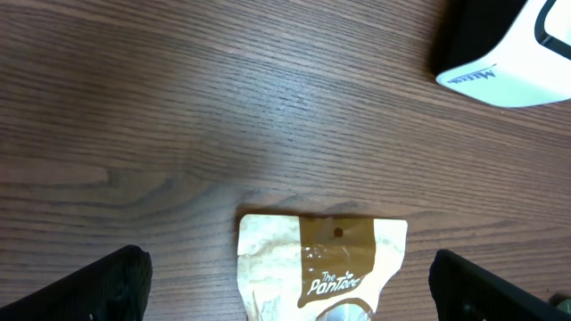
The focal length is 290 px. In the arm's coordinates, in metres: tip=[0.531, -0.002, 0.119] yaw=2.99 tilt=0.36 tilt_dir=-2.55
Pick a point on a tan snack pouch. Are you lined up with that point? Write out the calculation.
Tan snack pouch: pixel (319, 263)
Going straight down, the gripper lands at: (240, 172)
Error right in the picture ≈ 0.051 m
Error up in the picture ≈ -0.061 m
Picture right, in the arm's axes = (cos(yaw), sin(yaw)) = (cos(2.99), sin(2.99)) = (-0.989, 0.151)
Picture up, in the arm's axes = (-sin(yaw), cos(yaw)) = (-0.151, -0.989)
Move = error right · picture right + error up · picture up = 0.051 · (-0.989, 0.151) + (-0.061) · (-0.151, -0.989) = (-0.041, 0.068) m
Goal = tip + move = (0.531, -0.002) + (-0.041, 0.068) = (0.490, 0.066) m
Length of the move = √((-0.041)² + 0.068²) = 0.079 m
Lined up (within 0.02 m)? 0.079 ≥ 0.02, so no
